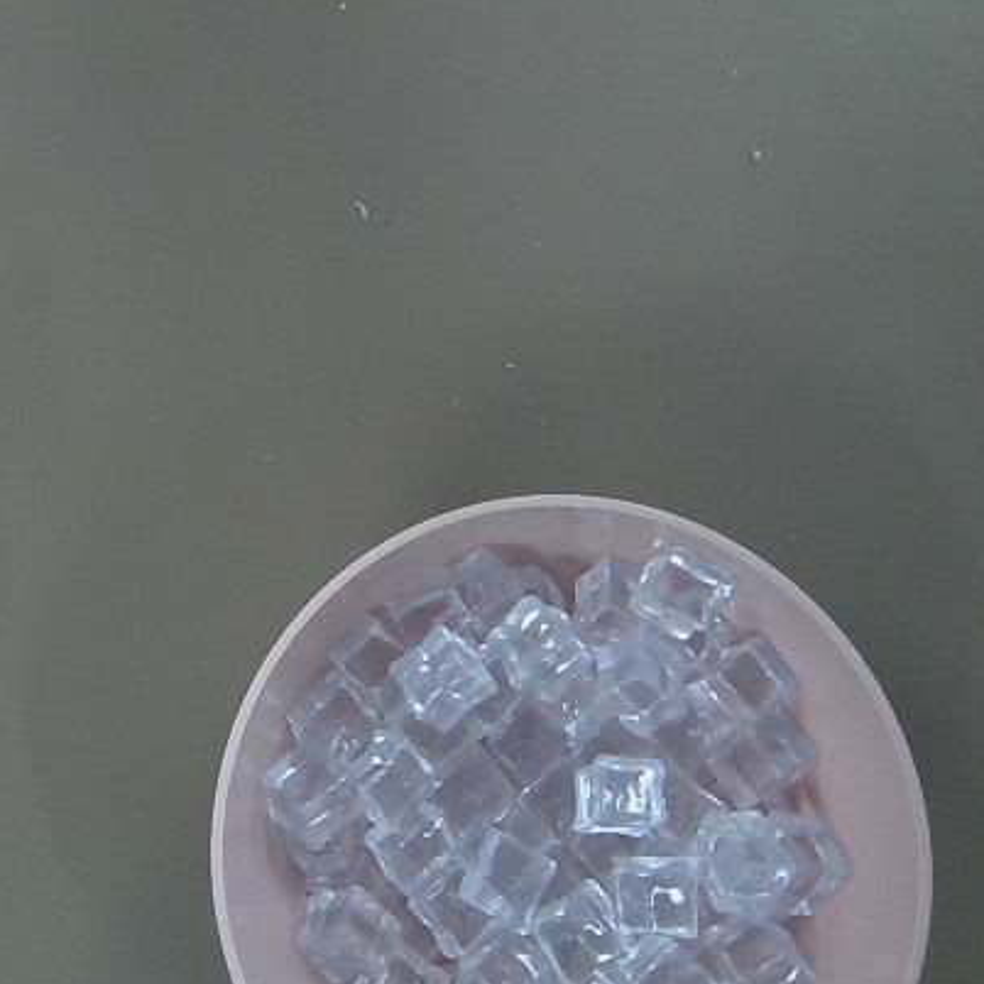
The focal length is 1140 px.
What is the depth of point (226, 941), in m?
0.316
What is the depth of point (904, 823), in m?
0.317
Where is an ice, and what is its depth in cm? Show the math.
Pixel: (620, 789)
Endpoints: (576, 795), (662, 795)
Span in pixels = 662 - 576 = 86 px
Actual span ~ 2.6 cm
Depth = focal length * actual span / span in pixels = 1140 * 2.6 / 86 = 34.5 cm
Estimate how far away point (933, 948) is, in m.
0.395
